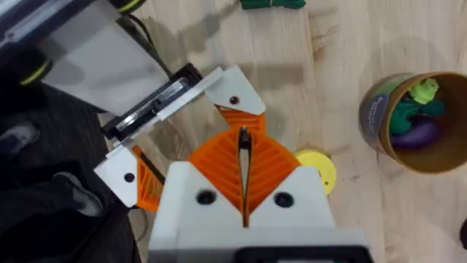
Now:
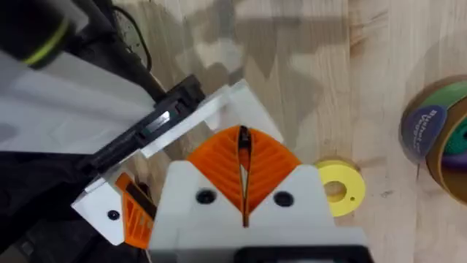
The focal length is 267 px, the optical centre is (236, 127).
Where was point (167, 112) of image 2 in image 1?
[178, 82]
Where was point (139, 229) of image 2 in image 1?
[148, 193]
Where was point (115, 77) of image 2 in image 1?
[143, 49]
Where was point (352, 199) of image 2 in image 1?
[326, 183]
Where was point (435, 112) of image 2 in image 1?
[381, 98]
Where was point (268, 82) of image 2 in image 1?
hidden
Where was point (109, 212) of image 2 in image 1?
[125, 175]
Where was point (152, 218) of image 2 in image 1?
[158, 183]
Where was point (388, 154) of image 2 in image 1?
[352, 142]
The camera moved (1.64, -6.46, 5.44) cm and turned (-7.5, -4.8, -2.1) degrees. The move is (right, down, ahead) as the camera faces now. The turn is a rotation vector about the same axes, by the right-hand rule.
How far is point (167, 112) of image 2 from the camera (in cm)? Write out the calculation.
Match in image 1: (178, 82)
Lens distortion: small
With the camera's turn undone = (178, 82) rotated by (7.5, 4.8, 2.1) degrees = (202, 44)
Disparity in y = 44 - 112 = -68 px
Pixels from centre = 44 - 127 = -83 px
Depth = (focal length · move down - pixels from centre · move ahead) / disparity = (267 · (-6.46) - (-83) · 5.44) / (-68) = (-1724.82 - (-451.52)) / (-68) = -1273.3 / (-68) = 18.7 cm
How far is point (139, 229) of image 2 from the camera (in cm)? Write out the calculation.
Match in image 1: (148, 193)
Lens distortion: small
With the camera's turn undone = (148, 193) rotated by (7.5, 4.8, 2.1) degrees = (172, 153)
Disparity in y = 153 - 229 = -76 px
Pixels from centre = 153 - 127 = 26 px
Depth = (focal length · move down - pixels from centre · move ahead) / disparity = (267 · (-6.46) - 26 · 5.44) / (-76) = (-1724.82 - 141.44) / (-76) = -1866.26 / (-76) = 24.6 cm
